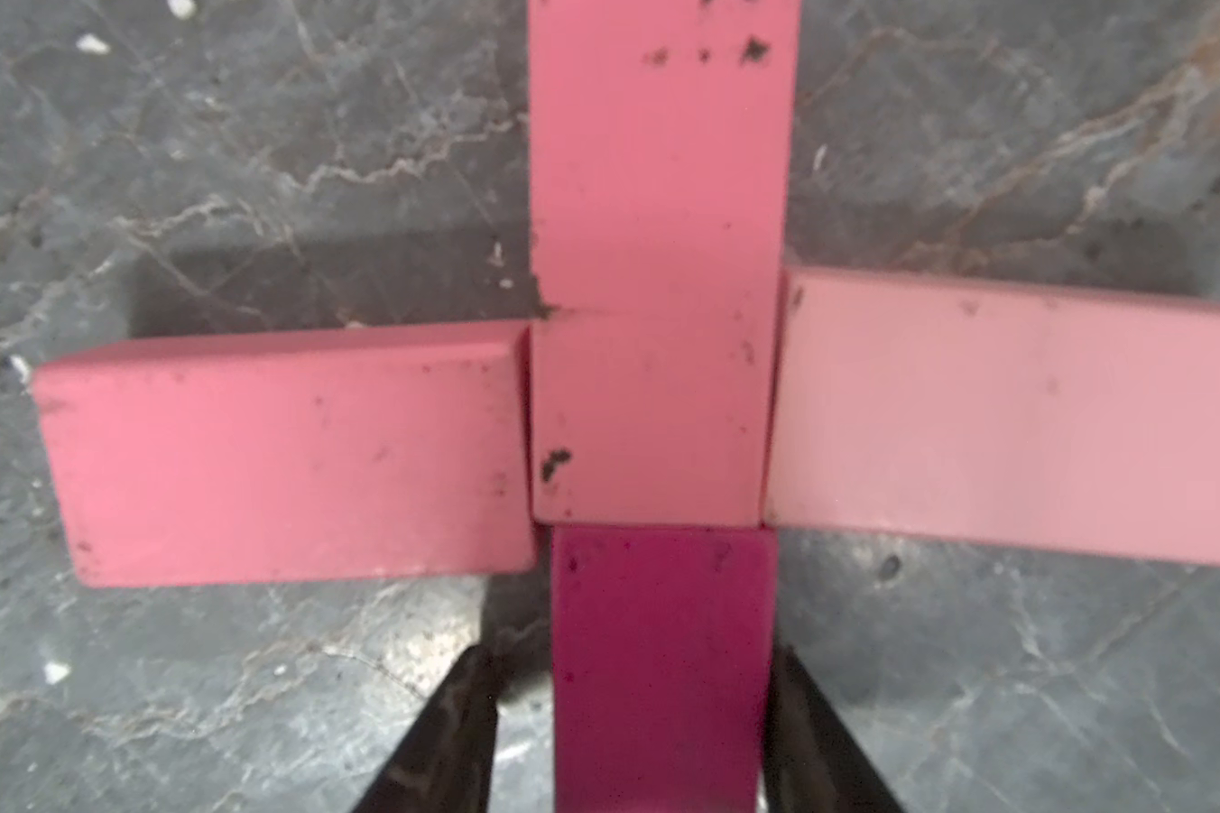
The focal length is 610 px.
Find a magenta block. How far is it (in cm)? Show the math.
Location: (660, 680)
Edges: (553, 698), (766, 698)
Apparent span = 766 - 553 = 213 px
Real span ≈ 2.8 cm
Distance from the camera = focal length × real span / apparent span = 610 × 2.8 / 213 = 8.0 cm
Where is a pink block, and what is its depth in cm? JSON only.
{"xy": [660, 165], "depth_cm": 6.6}
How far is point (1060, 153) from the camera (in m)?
0.079
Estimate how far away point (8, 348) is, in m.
0.089
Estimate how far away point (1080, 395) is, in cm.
7.1
